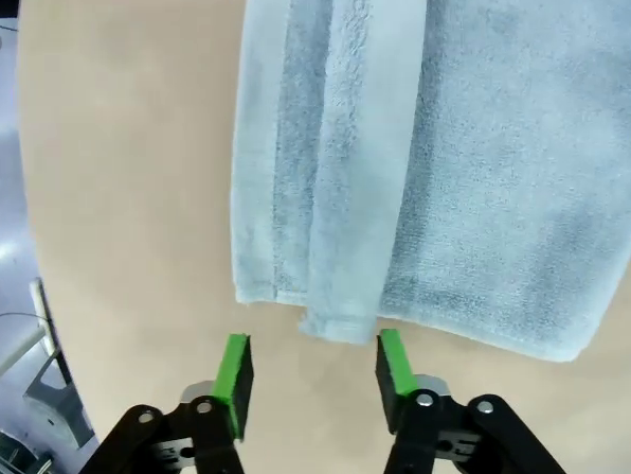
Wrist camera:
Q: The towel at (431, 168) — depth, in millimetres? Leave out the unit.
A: 139
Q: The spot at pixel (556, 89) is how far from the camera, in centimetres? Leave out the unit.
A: 11.9
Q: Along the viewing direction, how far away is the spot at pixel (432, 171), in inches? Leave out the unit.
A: 5.5
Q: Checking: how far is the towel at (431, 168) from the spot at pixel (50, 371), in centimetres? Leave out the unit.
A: 189.0
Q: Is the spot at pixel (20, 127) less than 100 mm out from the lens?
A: no
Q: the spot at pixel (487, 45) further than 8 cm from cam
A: yes
